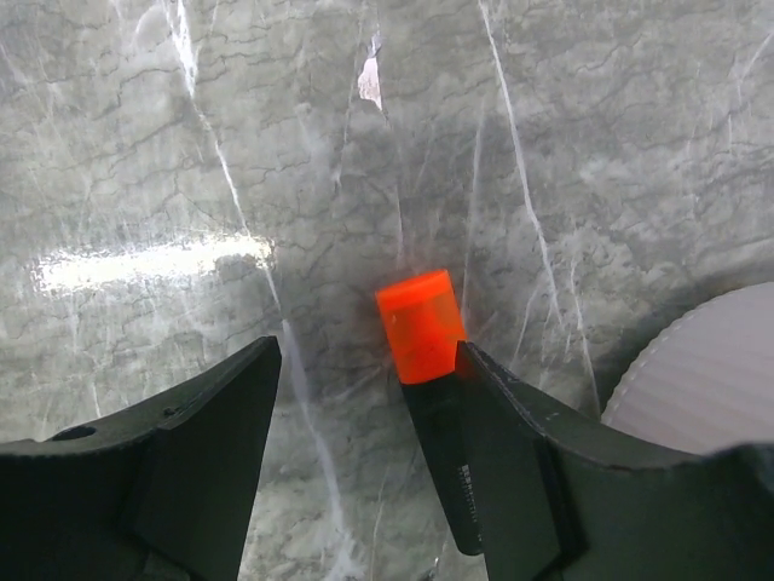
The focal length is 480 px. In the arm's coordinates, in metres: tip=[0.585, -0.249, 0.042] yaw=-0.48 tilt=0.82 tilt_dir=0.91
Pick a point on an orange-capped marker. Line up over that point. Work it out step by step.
Orange-capped marker: at (417, 308)
Spot straight below the gripper: (358, 338)
Gap right in the image ≈ 0.017 m
Gap up in the image ≈ 0.012 m
Image right, in the arm's axes = (cos(yaw), sin(yaw)) = (cos(-0.48), sin(-0.48)) = (0.887, -0.462)
Image up, in the arm's axes = (-sin(yaw), cos(yaw)) = (0.462, 0.887)
Move = gap right * image right + gap up * image up = 0.017 * (0.887, -0.462) + 0.012 * (0.462, 0.887) = (0.021, 0.003) m
New position = tip + move = (0.585, -0.249) + (0.021, 0.003) = (0.606, -0.246) m
Distance to move = sqrt(0.021^2 + 0.003^2) = 0.021 m
Lined up already (within 0.02 m)? 0.021 >= 0.02, so no
